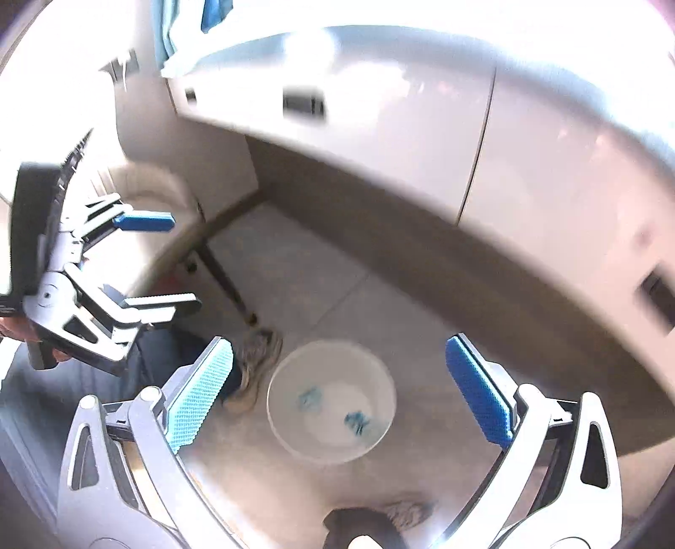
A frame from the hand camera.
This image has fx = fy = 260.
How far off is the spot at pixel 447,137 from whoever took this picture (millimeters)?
Approx. 187 millimeters

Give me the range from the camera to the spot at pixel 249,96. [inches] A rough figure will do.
Approx. 13 inches

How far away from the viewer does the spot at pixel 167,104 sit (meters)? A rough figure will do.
Approx. 0.62 meters

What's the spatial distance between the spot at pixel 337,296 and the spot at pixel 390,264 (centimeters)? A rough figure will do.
Approx. 21 centimeters

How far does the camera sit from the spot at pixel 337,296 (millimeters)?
Approx. 892 millimeters

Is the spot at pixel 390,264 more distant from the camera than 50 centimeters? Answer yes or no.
Yes

